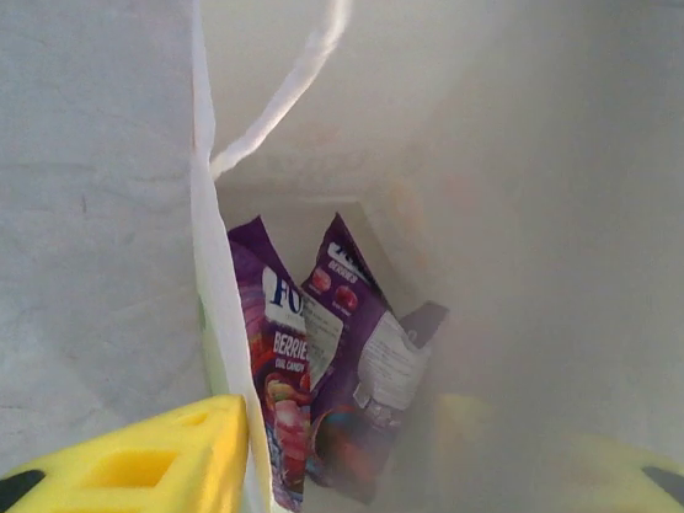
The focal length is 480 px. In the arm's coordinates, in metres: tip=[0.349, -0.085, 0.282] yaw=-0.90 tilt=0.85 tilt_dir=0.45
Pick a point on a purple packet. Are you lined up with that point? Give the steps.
Purple packet: at (272, 300)
Spot straight below the gripper: (263, 424)
Gap right in the picture ≈ 0.002 m
Gap up in the picture ≈ 0.062 m
Picture right, in the arm's axes = (cos(yaw), sin(yaw)) = (cos(-0.90), sin(-0.90)) = (0.622, -0.783)
Picture up, in the arm's axes = (-sin(yaw), cos(yaw)) = (0.783, 0.622)
Move = gap right * picture right + gap up * picture up = 0.002 * (0.622, -0.783) + 0.062 * (0.783, 0.622) = (0.050, 0.037) m
Target = tip + move = (0.349, -0.085) + (0.050, 0.037) = (0.399, -0.048) m
Distance to move = sqrt(0.050^2 + 0.037^2) = 0.062 m
Lined up (within 0.02 m)? 0.062 >= 0.02, so no
